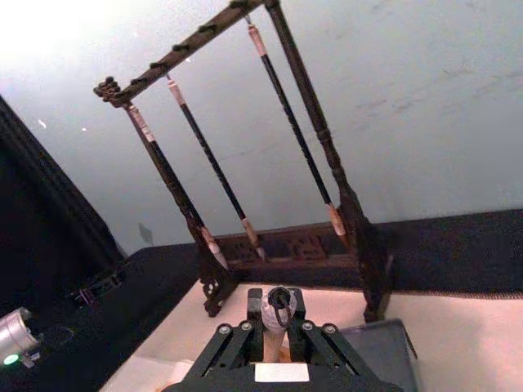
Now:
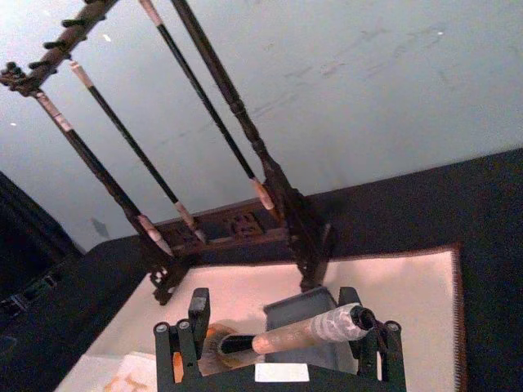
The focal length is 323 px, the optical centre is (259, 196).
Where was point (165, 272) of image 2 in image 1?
[217, 284]
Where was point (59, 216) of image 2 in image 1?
[108, 218]
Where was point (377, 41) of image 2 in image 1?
[457, 81]
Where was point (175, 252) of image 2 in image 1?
[230, 266]
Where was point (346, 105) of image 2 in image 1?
[417, 140]
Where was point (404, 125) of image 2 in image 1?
[476, 164]
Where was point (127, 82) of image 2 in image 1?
[199, 100]
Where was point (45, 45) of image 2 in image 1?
[151, 65]
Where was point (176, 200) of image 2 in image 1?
[243, 216]
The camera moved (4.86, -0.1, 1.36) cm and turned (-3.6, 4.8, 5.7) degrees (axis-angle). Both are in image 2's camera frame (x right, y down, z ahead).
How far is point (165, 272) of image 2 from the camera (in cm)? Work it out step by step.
Same point in image 1: (217, 284)
Lens distortion: small
With the camera's turn undone = (217, 284) rotated by (3.6, -4.8, -5.7) degrees = (198, 269)
Parallax in x = 198 - 165 = 33 px
Pixels from centre = 198 - 259 = -61 px
Depth = (focal length · move right - pixels from centre · move ahead) / parallax = (323 · 4.86 - (-61) · 1.36) / 33 = (1569.78 - (-82.96)) / 33 = 1652.74 / 33 = 50.1 cm
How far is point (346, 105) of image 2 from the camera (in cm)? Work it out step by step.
Same point in image 1: (417, 140)
Lens distortion: small
With the camera's turn undone = (417, 140) rotated by (3.6, -4.8, -5.7) degrees = (380, 107)
Parallax in x = 380 - 346 = 34 px
Pixels from centre = 380 - 259 = 121 px
Depth = (focal length · move right - pixels from centre · move ahead) / parallax = (323 · 4.86 - 121 · 1.36) / 34 = (1569.78 - 164.56) / 34 = 1405.22 / 34 = 41.3 cm
